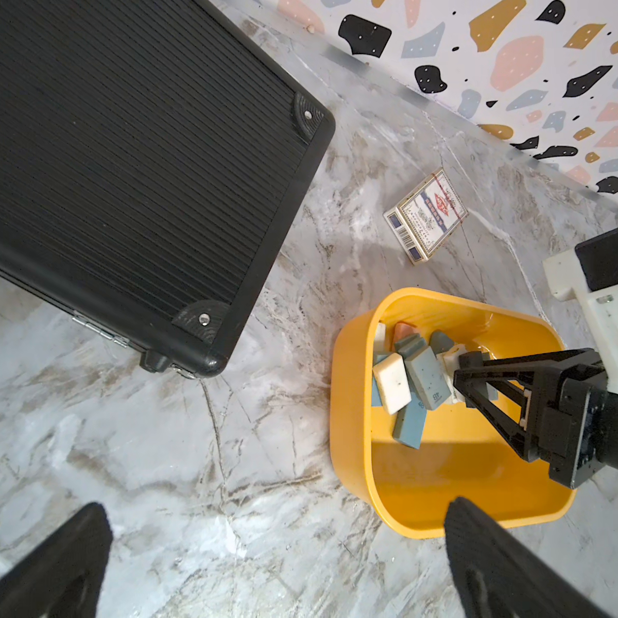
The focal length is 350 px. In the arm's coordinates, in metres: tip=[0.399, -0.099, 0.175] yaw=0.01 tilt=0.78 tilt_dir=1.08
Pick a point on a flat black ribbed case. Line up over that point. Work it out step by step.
Flat black ribbed case: pixel (29, 160)
Spot straight below the gripper: (178, 445)
Offset right in the image ~ -0.089 m
Offset up in the image ~ 0.138 m
Image right, in the arm's axes = (cos(yaw), sin(yaw)) = (cos(0.01), sin(0.01)) = (1.000, 0.010)
Image up, in the arm's axes = (-sin(yaw), cos(yaw)) = (-0.010, 1.000)
Move = offset right * image right + offset up * image up = -0.089 * (1.000, 0.010) + 0.138 * (-0.010, 1.000) = (-0.090, 0.137) m
Target = tip + move = (0.399, -0.099) + (-0.090, 0.137) = (0.309, 0.038) m
Length of the move = sqrt((-0.090)**2 + 0.137**2) = 0.164 m
Lined up before moving (within 0.02 m)? 0.164 >= 0.02, so no
